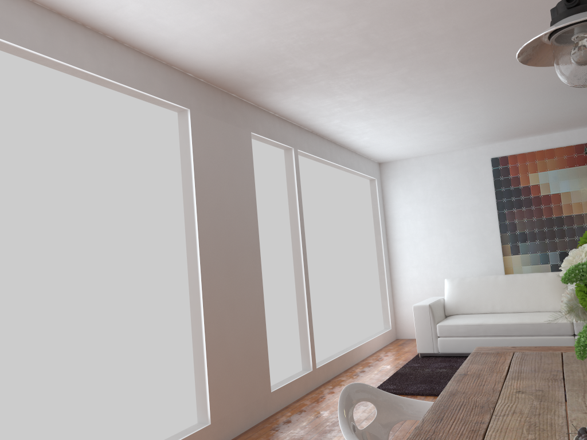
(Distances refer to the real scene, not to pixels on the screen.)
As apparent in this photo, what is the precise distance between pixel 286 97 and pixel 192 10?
156cm

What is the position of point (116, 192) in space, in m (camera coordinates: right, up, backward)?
(-2.77, 0.44, -7.97)

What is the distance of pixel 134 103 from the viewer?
7.98m

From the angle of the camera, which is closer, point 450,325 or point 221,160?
point 221,160

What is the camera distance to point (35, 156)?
723 centimetres

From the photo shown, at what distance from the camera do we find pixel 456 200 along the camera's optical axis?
269 inches

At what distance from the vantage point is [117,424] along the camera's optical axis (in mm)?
6952

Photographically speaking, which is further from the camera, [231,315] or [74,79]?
[74,79]

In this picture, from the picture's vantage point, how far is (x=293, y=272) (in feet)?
28.7

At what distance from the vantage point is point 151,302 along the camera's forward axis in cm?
802

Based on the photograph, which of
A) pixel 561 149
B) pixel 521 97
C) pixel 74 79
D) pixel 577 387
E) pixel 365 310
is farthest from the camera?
pixel 365 310

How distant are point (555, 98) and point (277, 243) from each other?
5.12m

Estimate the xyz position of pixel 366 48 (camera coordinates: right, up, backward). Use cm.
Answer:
(48, 112, -331)

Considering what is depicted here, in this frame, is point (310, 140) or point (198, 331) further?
point (310, 140)

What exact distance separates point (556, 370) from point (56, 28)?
2662 millimetres

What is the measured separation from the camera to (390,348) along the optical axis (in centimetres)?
641

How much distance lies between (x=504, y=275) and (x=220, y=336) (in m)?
3.82

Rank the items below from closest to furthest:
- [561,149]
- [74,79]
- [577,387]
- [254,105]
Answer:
[577,387] → [254,105] → [561,149] → [74,79]

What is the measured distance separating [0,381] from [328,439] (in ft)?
16.4

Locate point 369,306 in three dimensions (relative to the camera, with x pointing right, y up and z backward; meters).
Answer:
(1.27, -1.44, -8.50)

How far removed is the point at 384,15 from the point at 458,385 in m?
2.14

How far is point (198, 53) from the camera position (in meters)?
3.18

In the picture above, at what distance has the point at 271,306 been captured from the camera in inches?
337
